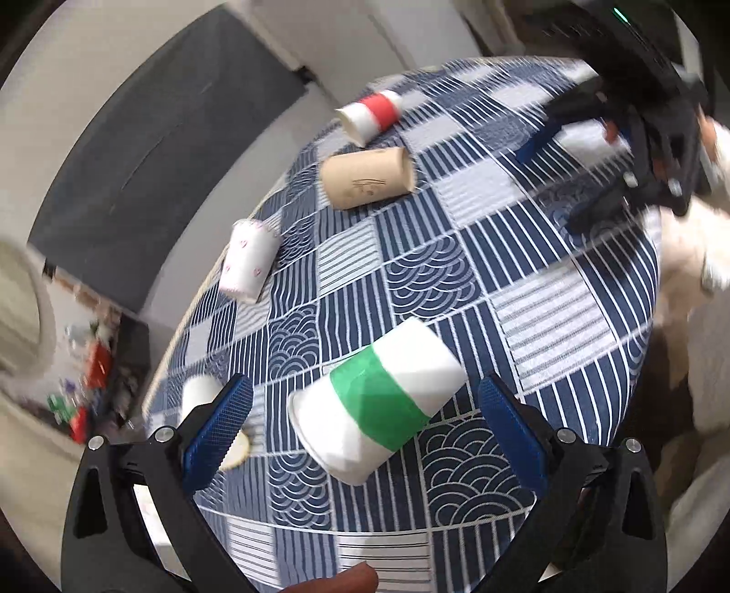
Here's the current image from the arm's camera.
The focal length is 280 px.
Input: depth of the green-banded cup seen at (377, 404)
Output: 0.134m
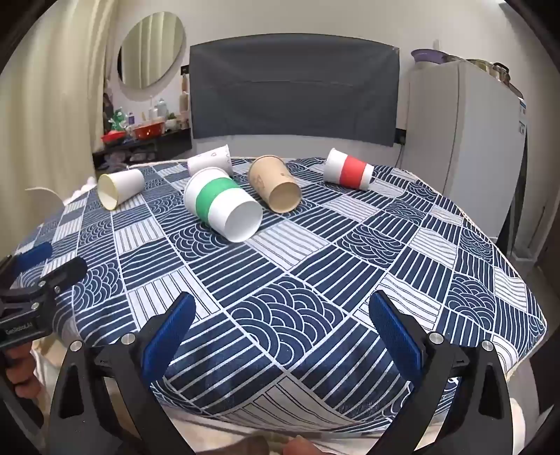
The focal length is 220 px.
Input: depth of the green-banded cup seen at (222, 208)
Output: 0.221m
